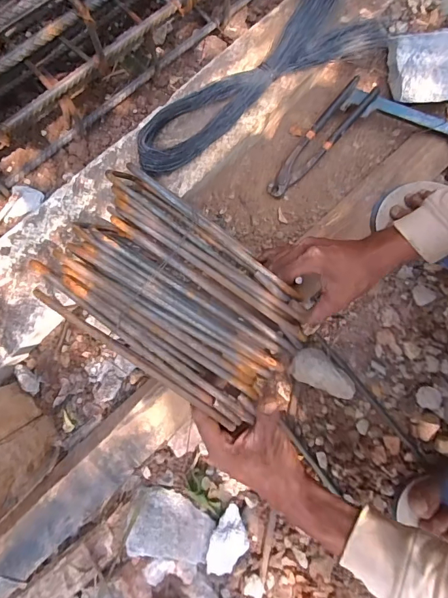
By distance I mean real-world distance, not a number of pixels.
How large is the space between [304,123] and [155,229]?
363 mm

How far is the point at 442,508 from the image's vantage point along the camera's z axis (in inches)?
21.45

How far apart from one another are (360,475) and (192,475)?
20.6 centimetres

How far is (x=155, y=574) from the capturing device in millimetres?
573

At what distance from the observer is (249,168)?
61.1 cm

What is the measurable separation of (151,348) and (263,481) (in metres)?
0.169

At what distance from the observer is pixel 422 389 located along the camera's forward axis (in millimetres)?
595

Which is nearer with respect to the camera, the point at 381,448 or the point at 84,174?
the point at 84,174

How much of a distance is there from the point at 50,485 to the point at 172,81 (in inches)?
22.01

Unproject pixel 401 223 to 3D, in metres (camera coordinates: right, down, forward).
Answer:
(0.205, -0.096, 0.473)

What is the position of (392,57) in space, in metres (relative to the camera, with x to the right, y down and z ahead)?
(0.268, -0.384, 0.579)

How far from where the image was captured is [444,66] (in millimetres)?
536

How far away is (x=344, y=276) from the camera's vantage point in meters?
0.472

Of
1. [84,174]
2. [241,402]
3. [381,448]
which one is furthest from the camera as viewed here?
[381,448]

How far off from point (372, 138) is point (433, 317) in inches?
11.16

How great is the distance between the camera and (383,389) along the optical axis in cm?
60.0

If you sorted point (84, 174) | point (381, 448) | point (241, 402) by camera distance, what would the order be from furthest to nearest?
1. point (381, 448)
2. point (84, 174)
3. point (241, 402)

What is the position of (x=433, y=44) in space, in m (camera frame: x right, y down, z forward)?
(0.308, -0.373, 0.532)

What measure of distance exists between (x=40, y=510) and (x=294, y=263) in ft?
1.312

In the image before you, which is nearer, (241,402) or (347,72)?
(241,402)

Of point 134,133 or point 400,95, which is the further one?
point 400,95

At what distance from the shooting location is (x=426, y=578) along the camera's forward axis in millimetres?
417

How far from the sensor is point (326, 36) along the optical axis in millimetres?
546
